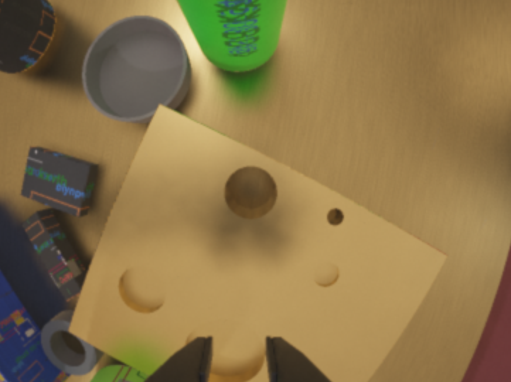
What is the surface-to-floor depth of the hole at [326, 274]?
About 0.4 cm.
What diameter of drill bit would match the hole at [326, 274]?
About 1.5 cm.
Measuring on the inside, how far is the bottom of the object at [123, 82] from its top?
About 2.0 cm.
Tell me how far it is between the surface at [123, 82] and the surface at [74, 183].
About 7.4 cm.
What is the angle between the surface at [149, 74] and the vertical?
About 90°.
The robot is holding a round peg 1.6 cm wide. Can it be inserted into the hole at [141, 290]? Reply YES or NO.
YES.
